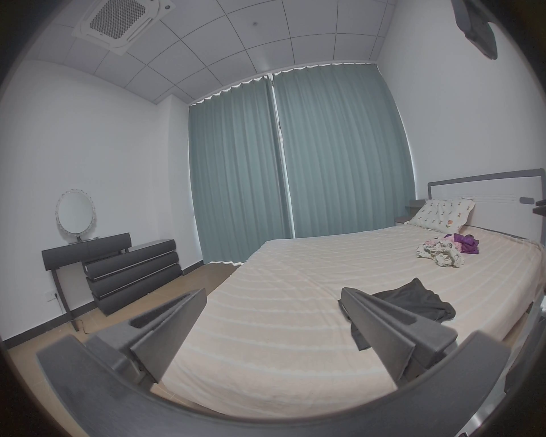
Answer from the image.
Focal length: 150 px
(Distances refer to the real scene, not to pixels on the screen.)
d(pixel x=243, y=244, pixel x=264, y=258) ... 1.09 metres
pixel x=166, y=283 camera depth ... 1.55 metres
pixel x=243, y=244 observed depth ... 2.12 metres
depth at pixel x=264, y=258 ... 1.09 metres
spatial distance pixel x=256, y=111 to pixel x=176, y=245 ... 2.25 metres
estimated depth of pixel x=163, y=190 ... 1.80 metres
dist pixel x=167, y=121 to pixel x=166, y=283 ... 2.35 metres
